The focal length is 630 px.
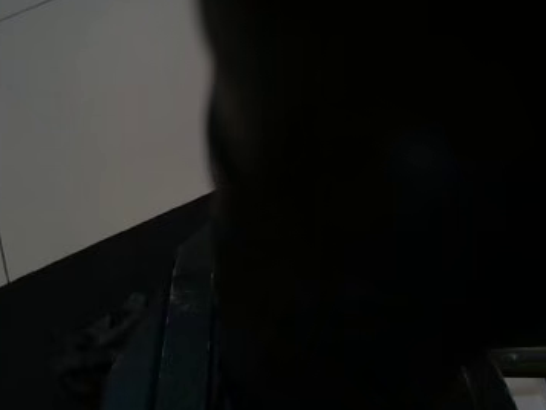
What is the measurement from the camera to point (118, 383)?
73mm

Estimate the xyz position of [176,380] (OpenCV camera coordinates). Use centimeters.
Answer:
(-1.1, 2.0, 7.1)

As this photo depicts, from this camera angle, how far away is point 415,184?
0.066 m

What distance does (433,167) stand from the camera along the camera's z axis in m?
0.065

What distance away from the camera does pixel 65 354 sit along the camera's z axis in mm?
817

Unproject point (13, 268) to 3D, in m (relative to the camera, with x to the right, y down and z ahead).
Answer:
(-0.392, 0.095, 0.933)

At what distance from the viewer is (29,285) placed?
0.904 metres

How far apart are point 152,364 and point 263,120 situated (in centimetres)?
3.1

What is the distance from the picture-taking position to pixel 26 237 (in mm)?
960

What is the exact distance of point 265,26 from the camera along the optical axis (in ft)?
0.211

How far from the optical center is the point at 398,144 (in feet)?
0.211

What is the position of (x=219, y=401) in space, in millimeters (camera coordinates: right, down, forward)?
(-6, 22, 73)

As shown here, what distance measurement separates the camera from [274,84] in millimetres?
66
